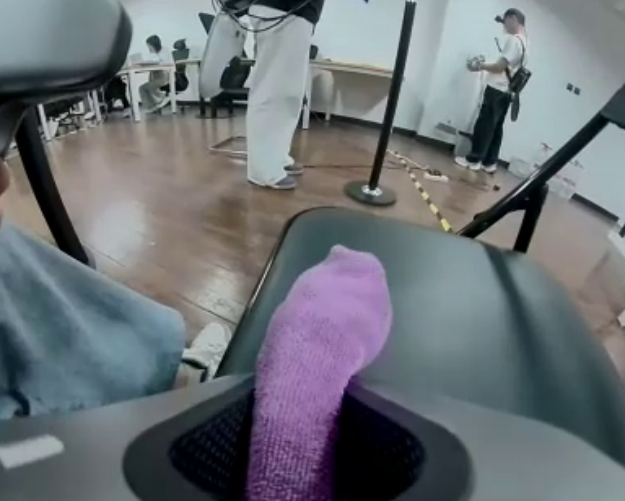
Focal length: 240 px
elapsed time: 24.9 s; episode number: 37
I want to know how far the seat at (x=487, y=316) is from pixel (x=396, y=366). No need to be exact.
11 centimetres

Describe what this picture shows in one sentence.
A wide-angle indoor view shows a fuzzy textile object in front of a dark padded seat, with people, desks and a black post on a brown floor behind it.

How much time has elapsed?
The elapsed time is 24.9 s.

How much farther from the camera is pixel (x=209, y=60) than the seat at (x=487, y=316)? No need to be exact.
71 centimetres

Distance of pixel (x=427, y=301) from the lens? No need to be exact.
20 centimetres

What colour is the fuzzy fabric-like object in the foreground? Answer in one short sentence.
It is purple.

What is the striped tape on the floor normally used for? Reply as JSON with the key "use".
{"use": "marking a boundary or warning of a hazard"}

